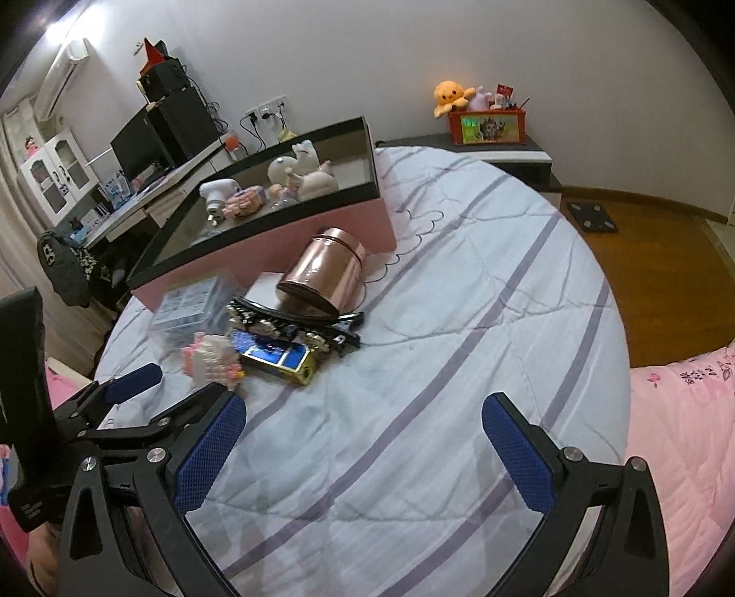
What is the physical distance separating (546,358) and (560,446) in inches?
1.89

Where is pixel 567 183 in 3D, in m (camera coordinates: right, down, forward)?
(1.153, -0.738, 1.152)

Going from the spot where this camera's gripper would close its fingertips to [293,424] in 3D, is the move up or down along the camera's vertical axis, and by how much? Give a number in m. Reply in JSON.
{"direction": "down", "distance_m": 0.025}

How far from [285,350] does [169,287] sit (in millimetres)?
163

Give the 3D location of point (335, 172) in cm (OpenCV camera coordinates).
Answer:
(-3.5, -18.5, 33.4)

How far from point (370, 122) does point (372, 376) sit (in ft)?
4.533

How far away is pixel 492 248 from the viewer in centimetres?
18.4

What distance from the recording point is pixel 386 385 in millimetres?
148

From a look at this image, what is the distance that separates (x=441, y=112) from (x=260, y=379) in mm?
1199

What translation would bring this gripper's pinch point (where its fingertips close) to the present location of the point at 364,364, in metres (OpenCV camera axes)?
(0.000, -0.008, 0.031)

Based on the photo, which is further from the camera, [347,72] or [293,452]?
[347,72]

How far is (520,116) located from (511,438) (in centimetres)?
126.6

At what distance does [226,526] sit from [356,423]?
0.334 feet

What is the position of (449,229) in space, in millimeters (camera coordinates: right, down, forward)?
(69, -67, 209)

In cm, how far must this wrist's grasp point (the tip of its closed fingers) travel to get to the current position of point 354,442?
2.8

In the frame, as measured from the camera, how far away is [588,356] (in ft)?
0.386

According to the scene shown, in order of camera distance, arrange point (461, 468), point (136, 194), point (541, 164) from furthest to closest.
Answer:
1. point (136, 194)
2. point (541, 164)
3. point (461, 468)

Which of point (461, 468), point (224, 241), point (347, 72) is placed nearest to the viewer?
point (461, 468)

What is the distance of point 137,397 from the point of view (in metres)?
0.196

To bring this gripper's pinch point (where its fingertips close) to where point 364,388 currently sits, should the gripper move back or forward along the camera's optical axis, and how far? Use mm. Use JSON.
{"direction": "forward", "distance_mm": 21}

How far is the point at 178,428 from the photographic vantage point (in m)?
0.106

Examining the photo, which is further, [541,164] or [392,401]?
[541,164]

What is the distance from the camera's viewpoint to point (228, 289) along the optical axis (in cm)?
21.2

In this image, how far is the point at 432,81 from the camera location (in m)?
0.927

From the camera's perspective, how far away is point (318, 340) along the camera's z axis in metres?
0.161

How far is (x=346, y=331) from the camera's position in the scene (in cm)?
16.5

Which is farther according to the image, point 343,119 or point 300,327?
point 343,119
